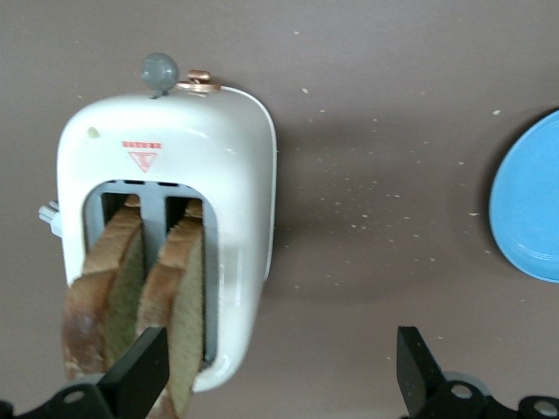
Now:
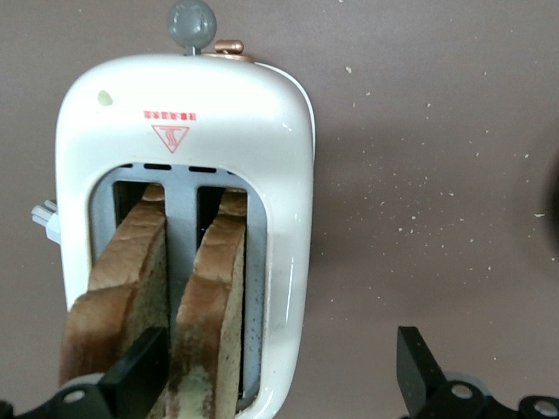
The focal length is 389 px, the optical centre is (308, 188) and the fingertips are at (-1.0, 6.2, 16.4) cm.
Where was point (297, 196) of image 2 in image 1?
[241, 204]
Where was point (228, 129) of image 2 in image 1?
[186, 155]
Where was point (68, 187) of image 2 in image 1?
[67, 197]
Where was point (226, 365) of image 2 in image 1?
[182, 329]
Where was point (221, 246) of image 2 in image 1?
[180, 242]
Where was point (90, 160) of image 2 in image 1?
[83, 178]
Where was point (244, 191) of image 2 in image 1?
[200, 200]
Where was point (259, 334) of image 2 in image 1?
[215, 309]
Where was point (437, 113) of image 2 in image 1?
[382, 127]
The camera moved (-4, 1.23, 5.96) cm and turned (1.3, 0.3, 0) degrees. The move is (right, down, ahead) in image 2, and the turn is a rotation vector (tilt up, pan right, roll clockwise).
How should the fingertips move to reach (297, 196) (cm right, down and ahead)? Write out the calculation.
Match in image 1: (241, 204)
Lens distortion: small
Corrected for the turn = (241, 204) rotated by (-1.3, -0.3, 0) degrees = (239, 213)
Shift in x = 239 - 297 = -58 px
Pixels from centre = 239 - 308 = -69 px
Depth = (focal length × move right - pixels from centre × move ahead) / shift = (389 × (-4) - (-69) × 5.96) / (-58) = (-1556 - (-411.24)) / (-58) = -1144.76 / (-58) = 19.7 cm
Right of the camera = (x - centre x) × depth / focal length = (297 - 308) × 19.7 / 389 = -0.6 cm
Down from the camera = (y - centre y) × depth / focal length = (196 - 188) × 19.7 / 389 = 0.4 cm
From the fingertips = (right, down, depth) - fingertips = (-0.6, 0.4, 19.7) - (-1.0, 6.2, 16.4) = (0.4, -5.8, 3.3) cm
Is that point where the fingertips would close? no
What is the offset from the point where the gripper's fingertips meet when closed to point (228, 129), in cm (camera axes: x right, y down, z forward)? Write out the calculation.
Match in image 1: (186, 155)
Lens distortion: small
Corrected for the turn = (186, 155) rotated by (-1.3, -0.3, 0) degrees = (184, 164)
Shift in x = 184 - 228 = -44 px
Pixels from centre = 184 - 308 = -124 px
Depth = (focal length × move right - pixels from centre × move ahead) / shift = (389 × (-4) - (-124) × 5.96) / (-44) = (-1556 - (-739.04)) / (-44) = -816.96 / (-44) = 18.6 cm
Right of the camera = (x - centre x) × depth / focal length = (228 - 308) × 18.6 / 389 = -3.8 cm
Down from the camera = (y - centre y) × depth / focal length = (129 - 188) × 18.6 / 389 = -2.8 cm
From the fingertips = (right, down, depth) - fingertips = (-3.8, -2.8, 18.6) - (-1.0, 6.2, 16.4) = (-2.8, -9.0, 2.2) cm
Is that point where the fingertips would close? no
